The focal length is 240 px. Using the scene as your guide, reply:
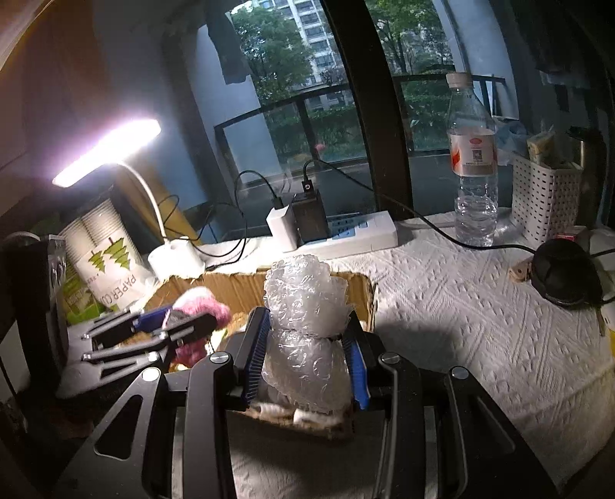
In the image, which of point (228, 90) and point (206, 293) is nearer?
point (206, 293)

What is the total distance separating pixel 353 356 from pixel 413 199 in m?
0.399

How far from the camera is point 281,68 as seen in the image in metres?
0.363

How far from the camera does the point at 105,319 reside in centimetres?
15.0

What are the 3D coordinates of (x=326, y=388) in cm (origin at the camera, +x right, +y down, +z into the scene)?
(1.0, 5.9, 8.9)

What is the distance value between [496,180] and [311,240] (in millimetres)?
268

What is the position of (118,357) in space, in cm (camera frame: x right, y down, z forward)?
(-11.7, 6.7, 10.4)

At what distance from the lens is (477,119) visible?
177 mm

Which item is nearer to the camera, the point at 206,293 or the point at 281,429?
the point at 281,429

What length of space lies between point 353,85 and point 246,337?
39.9 cm

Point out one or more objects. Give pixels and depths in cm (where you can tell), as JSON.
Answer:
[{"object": "water bottle", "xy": [473, 161]}, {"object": "white power strip", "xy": [346, 234], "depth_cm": 33.9}, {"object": "box", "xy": [361, 292], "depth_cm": 19.8}, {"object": "paper-cup sleeve", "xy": [104, 253], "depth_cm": 32.2}, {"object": "white perforated basket", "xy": [546, 204]}]

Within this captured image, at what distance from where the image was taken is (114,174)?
14.54 inches

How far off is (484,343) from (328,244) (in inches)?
9.36

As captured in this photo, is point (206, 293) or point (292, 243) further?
point (292, 243)

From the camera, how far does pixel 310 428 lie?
0.325 ft

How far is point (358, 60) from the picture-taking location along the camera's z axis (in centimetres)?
28.5

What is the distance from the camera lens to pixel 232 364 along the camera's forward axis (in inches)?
2.93

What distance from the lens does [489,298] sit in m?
0.191
